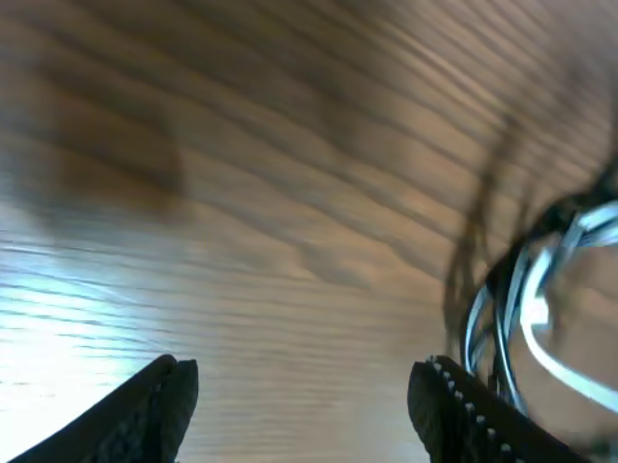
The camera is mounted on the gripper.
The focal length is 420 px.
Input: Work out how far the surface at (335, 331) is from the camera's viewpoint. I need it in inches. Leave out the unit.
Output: 6.7
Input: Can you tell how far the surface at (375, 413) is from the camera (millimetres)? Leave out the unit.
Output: 196
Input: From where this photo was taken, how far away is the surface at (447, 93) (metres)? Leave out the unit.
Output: 0.160
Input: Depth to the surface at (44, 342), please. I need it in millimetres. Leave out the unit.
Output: 120
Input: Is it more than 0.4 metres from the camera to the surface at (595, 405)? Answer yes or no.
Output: no
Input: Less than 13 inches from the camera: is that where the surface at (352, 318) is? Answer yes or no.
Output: yes
